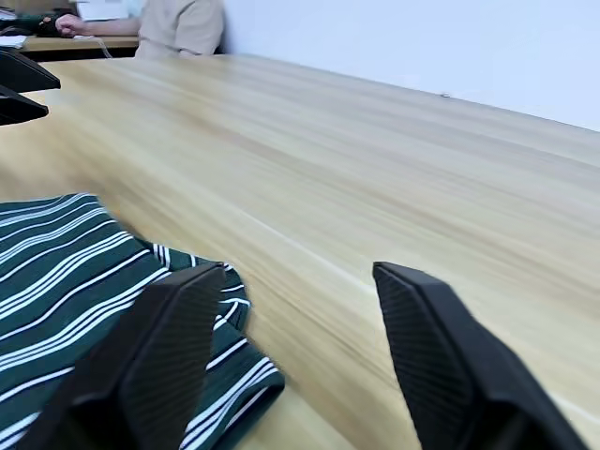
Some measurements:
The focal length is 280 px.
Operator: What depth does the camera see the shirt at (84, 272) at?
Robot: Depth: 173 millimeters.
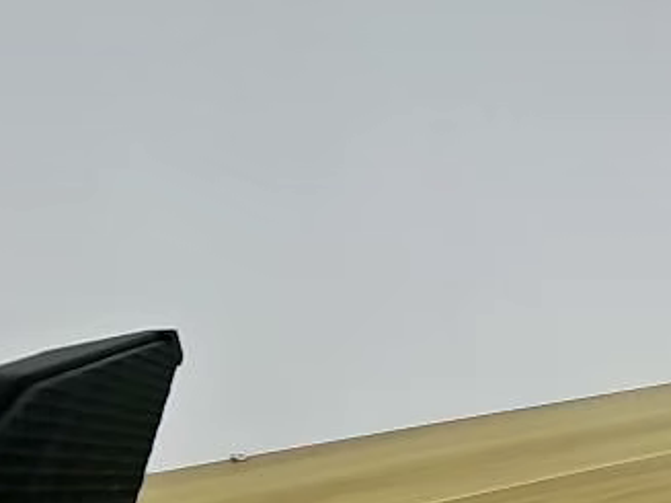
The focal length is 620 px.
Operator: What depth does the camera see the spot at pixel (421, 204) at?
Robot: Depth: 808 millimeters.
